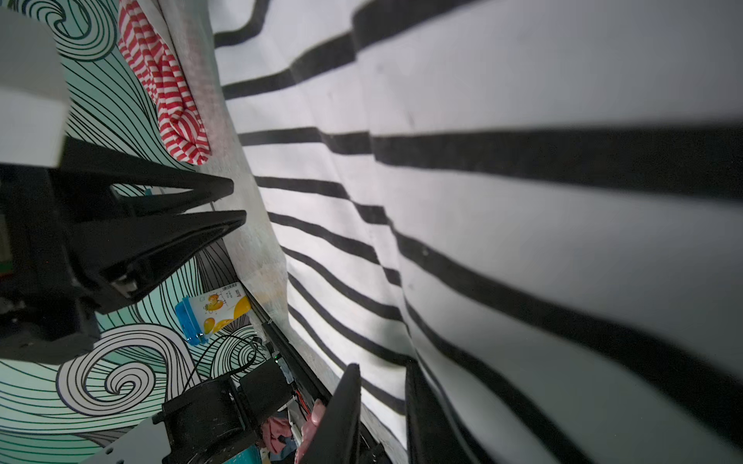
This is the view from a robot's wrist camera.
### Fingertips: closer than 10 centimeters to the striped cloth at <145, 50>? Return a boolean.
False

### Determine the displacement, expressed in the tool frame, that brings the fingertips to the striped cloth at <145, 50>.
Left: 23.6 centimeters, up: 11.9 centimeters and forward: 25.3 centimeters

